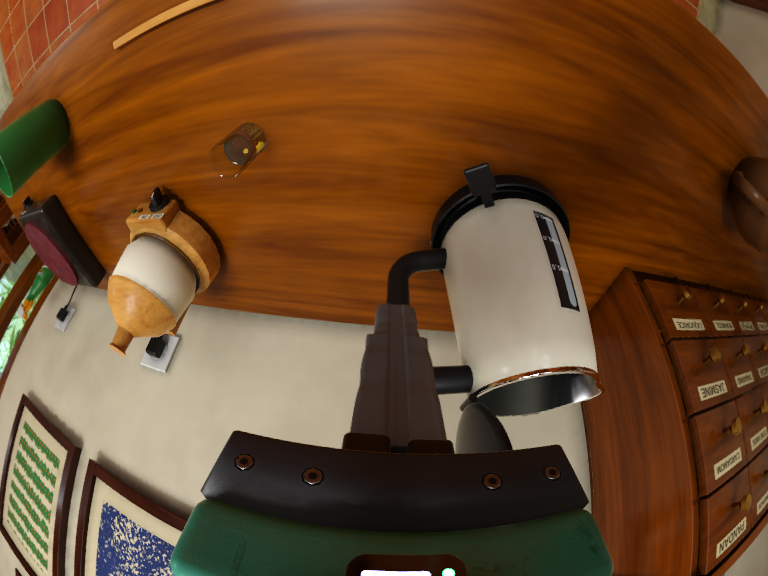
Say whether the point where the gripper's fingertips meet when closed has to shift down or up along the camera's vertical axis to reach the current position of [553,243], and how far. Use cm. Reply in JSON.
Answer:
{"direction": "up", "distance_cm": 5.8}

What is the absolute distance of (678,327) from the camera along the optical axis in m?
0.26

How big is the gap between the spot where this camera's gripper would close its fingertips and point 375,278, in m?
0.27

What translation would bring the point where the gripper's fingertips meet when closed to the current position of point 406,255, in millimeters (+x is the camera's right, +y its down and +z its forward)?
(17, -51, 138)

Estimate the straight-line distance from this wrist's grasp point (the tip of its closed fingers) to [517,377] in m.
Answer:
0.10

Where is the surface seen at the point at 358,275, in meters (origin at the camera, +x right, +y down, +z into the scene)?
(-0.038, -0.019, 0.433)

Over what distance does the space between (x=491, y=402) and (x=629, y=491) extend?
0.30m

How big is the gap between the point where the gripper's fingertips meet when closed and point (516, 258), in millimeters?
130

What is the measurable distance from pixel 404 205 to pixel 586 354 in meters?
0.25

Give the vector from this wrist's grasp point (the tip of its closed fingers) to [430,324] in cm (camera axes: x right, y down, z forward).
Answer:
(7.8, 4.9, 35.1)

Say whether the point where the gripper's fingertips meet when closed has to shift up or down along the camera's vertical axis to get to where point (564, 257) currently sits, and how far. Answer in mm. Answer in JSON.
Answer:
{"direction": "up", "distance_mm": 45}

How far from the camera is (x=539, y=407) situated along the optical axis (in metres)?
0.25

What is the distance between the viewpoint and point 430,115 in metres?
0.24

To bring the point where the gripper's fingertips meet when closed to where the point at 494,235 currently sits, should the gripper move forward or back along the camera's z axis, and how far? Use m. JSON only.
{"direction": "forward", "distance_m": 0.084}

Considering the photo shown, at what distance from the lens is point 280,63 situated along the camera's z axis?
20.6 centimetres

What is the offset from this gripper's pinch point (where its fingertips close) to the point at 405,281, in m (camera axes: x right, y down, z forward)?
(0.015, -0.023, 0.117)

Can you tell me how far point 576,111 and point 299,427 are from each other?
558 millimetres

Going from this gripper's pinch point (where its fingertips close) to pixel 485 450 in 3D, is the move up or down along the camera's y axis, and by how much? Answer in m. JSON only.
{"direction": "down", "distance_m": 0.086}

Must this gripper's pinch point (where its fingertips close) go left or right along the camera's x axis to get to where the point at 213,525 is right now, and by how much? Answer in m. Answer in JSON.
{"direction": "left", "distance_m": 0.036}

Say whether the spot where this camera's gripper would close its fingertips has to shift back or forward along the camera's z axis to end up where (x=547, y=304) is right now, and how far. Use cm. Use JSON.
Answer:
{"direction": "forward", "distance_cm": 3.1}
